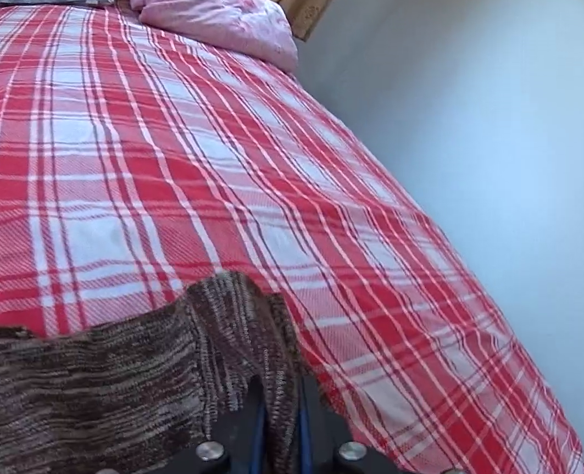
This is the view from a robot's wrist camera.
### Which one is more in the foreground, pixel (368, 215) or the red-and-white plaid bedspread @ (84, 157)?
The red-and-white plaid bedspread @ (84, 157), I think.

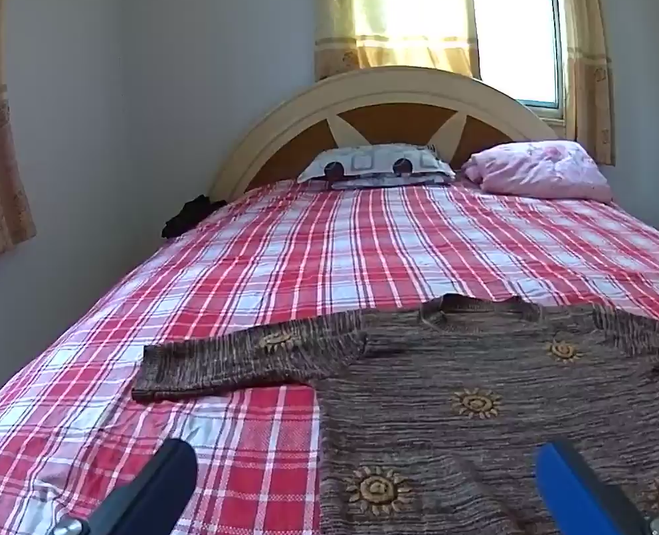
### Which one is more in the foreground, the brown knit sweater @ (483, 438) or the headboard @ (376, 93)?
The brown knit sweater, I think.

